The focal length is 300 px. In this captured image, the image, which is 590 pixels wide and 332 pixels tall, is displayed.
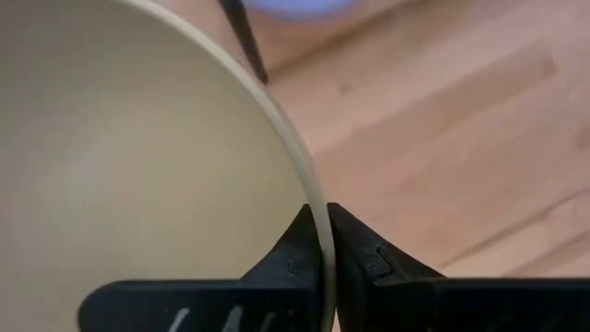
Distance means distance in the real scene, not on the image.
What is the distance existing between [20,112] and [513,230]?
452 mm

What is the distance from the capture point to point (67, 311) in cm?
13.8

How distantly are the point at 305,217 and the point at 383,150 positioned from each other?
281mm

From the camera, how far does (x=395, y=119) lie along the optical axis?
35.2 centimetres

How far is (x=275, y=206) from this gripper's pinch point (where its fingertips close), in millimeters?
20

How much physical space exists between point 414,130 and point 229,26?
0.249m

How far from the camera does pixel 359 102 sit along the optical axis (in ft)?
1.152

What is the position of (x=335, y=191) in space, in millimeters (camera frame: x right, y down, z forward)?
(44, 27, 353)

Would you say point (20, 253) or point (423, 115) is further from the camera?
point (423, 115)

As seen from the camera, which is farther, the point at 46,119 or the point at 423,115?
the point at 423,115

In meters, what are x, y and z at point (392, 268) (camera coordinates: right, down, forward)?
(0.020, 0.021, 0.062)

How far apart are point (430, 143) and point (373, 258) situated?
0.324 metres

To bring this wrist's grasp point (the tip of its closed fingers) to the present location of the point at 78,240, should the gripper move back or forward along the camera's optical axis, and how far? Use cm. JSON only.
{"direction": "forward", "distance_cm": 2.7}

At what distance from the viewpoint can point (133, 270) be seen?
0.139 m

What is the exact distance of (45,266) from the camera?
0.136m

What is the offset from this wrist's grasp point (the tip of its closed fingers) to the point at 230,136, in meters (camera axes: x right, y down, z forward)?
(-0.035, -0.031, 0.003)

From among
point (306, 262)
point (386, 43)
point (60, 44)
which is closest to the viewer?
point (306, 262)

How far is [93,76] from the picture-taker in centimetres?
11.2

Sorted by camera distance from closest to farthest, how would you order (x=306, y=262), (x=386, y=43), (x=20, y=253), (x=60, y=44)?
(x=306, y=262)
(x=60, y=44)
(x=20, y=253)
(x=386, y=43)

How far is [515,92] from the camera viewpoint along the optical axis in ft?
1.162

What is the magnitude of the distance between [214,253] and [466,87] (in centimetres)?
35.2

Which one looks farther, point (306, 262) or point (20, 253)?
point (20, 253)

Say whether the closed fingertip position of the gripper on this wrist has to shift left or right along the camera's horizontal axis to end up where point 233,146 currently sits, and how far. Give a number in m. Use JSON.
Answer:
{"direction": "left", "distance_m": 0.034}

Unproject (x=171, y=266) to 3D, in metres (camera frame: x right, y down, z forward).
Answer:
(-0.057, 0.045, 0.136)

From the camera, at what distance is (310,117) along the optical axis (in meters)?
0.351

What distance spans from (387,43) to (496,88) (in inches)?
5.56

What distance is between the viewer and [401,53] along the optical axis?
13.80 inches
